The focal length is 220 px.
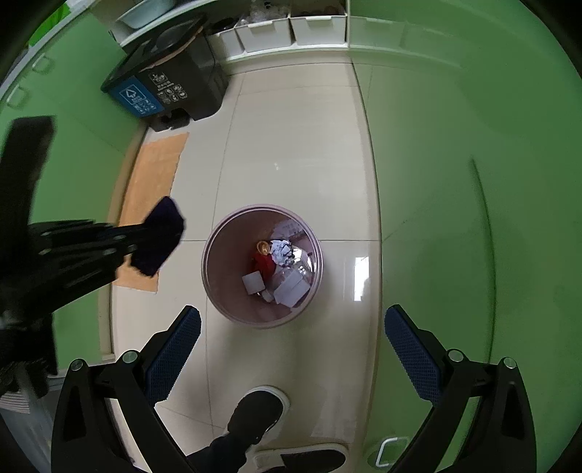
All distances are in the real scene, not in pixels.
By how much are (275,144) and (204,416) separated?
2.934 ft

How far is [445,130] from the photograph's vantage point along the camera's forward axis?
0.530 ft

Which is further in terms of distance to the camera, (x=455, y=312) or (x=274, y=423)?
(x=274, y=423)

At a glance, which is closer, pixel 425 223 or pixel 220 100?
pixel 425 223

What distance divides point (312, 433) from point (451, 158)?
69.1 cm

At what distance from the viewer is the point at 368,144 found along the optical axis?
1.956ft

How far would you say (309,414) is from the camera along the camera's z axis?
485mm

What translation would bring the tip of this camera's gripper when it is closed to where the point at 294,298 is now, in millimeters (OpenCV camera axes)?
(2, 67, 319)

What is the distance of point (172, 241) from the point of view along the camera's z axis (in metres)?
0.172

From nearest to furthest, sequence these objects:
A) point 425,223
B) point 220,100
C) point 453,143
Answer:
point 453,143
point 425,223
point 220,100

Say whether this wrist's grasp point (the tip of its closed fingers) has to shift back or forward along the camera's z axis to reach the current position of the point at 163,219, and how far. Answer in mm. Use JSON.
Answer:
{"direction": "forward", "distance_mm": 38}

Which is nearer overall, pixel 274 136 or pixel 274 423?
pixel 274 423

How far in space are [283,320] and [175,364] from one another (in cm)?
27.5

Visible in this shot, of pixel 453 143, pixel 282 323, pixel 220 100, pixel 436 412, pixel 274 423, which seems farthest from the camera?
pixel 220 100

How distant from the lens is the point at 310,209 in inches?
23.01

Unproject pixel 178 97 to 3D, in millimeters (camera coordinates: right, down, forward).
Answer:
(-410, -535, 585)

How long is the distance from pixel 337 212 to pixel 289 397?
0.515 meters

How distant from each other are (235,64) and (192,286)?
0.916m

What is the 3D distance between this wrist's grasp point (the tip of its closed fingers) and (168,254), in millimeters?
120

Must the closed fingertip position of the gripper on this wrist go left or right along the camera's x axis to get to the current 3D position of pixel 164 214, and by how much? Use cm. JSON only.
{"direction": "left", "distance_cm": 11.2}

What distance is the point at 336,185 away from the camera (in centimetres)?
58.7

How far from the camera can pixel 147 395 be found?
0.173ft

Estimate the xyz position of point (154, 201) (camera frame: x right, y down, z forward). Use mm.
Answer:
(-495, -165, 675)

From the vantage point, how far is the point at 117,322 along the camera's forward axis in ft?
2.033

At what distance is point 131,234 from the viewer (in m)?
0.139

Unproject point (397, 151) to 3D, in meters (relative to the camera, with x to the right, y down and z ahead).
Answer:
(0.178, -0.165, 0.327)

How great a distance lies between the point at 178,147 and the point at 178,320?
0.837m
